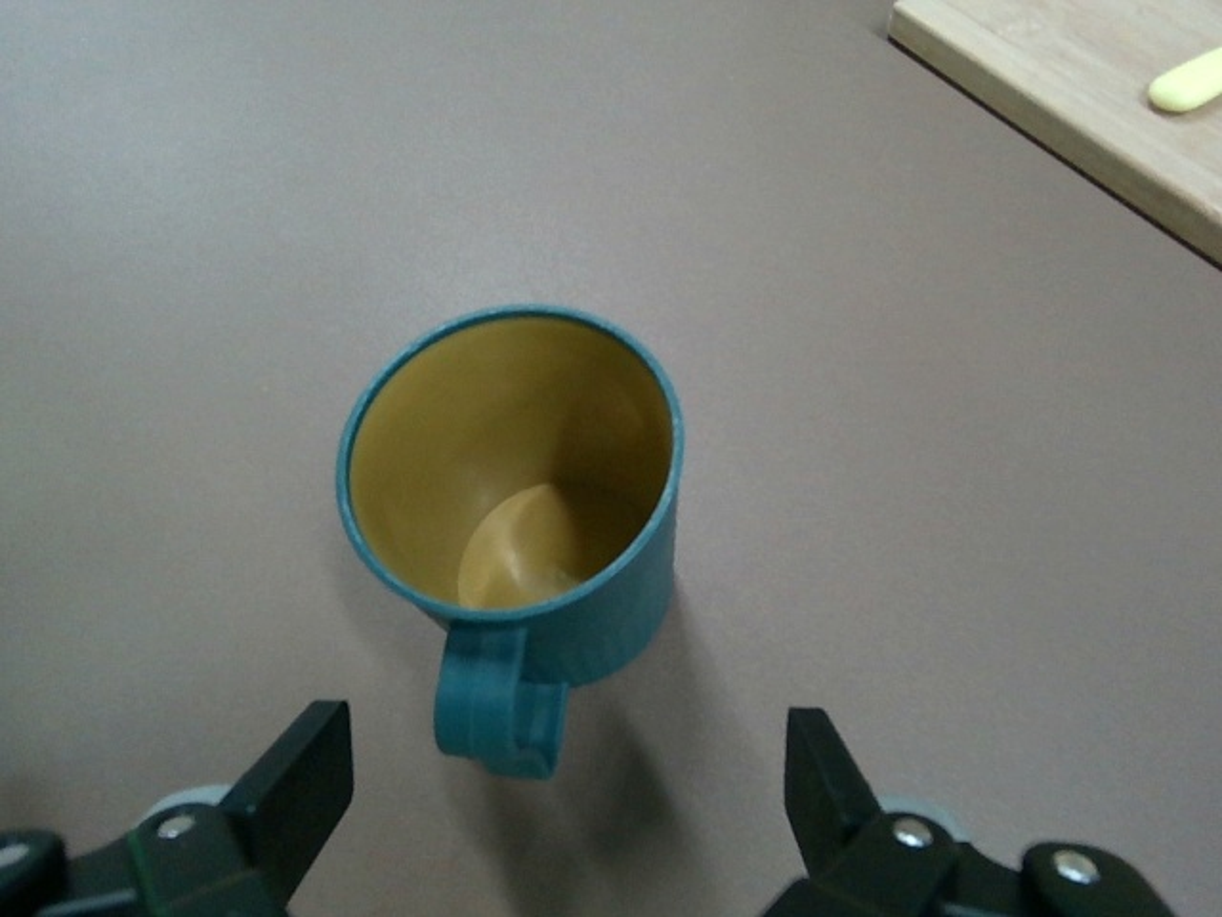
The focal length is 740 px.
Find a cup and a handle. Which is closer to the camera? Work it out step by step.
Cup: at (506, 476), depth ≈ 25.6 cm
Handle: at (493, 717), depth ≈ 15.5 cm
Comparison: 15.5 < 25.6
Closer: handle
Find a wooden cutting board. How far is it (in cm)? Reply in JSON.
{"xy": [1066, 67], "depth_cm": 34.2}
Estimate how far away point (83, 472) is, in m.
0.291
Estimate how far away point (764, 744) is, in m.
0.227
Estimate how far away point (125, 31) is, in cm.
43.4
